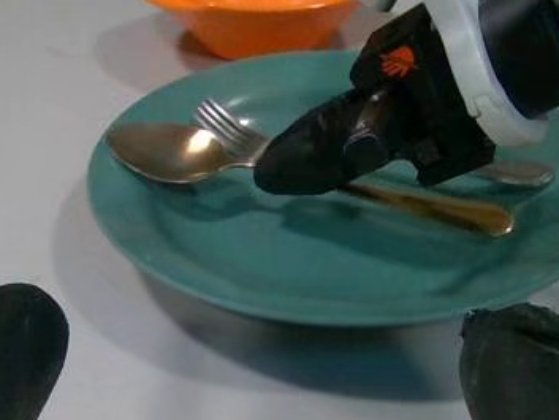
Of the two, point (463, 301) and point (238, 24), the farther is point (238, 24).
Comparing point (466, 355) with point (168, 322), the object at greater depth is point (168, 322).
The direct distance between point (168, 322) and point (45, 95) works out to 9 inches.
